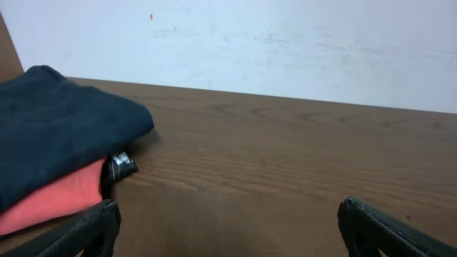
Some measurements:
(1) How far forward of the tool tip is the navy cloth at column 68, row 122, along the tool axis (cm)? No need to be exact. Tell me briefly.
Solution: 19 centimetres along the approach axis.
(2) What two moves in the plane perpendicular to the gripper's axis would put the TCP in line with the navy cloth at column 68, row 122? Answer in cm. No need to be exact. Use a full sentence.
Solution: It's 20 centimetres left and 5 centimetres down in the gripper's frame.
